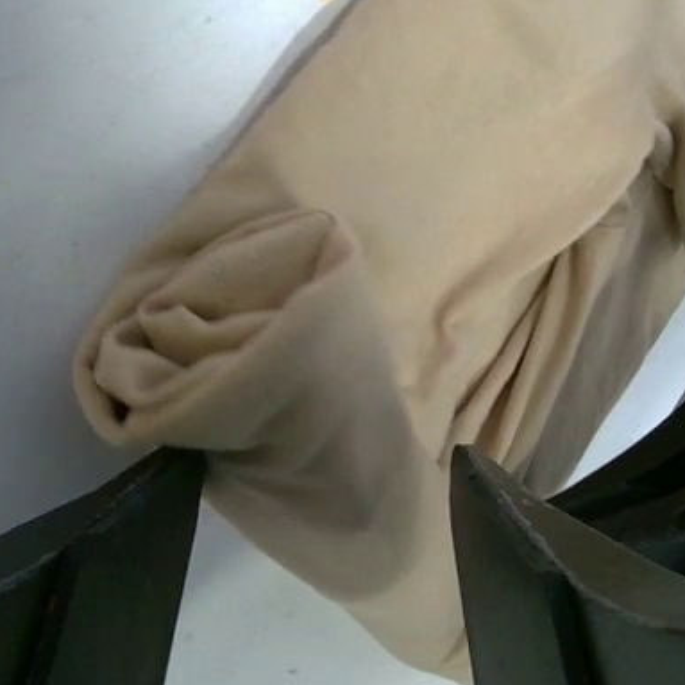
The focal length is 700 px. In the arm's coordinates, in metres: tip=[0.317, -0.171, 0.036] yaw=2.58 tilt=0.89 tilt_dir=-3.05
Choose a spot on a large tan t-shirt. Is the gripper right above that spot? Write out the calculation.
Large tan t-shirt: pixel (455, 231)
Going straight down, the gripper lands at: (323, 457)
Gap right in the picture ≈ 0.064 m
Gap up in the picture ≈ 0.037 m
Picture right, in the arm's axes = (cos(yaw), sin(yaw)) = (cos(2.58), sin(2.58)) = (-0.846, 0.533)
Picture up, in the arm's axes = (-sin(yaw), cos(yaw)) = (-0.533, -0.846)
Move = gap right × picture right + gap up × picture up = 0.064 × (-0.846, 0.533) + 0.037 × (-0.533, -0.846) = (-0.074, 0.003) m
New position = tip + move = (0.317, -0.171) + (-0.074, 0.003) = (0.243, -0.168) m
Distance to move = √((-0.074)² + 0.003²) = 0.074 m
Lined up (within 0.02 m)? 0.074 ≥ 0.02, so no
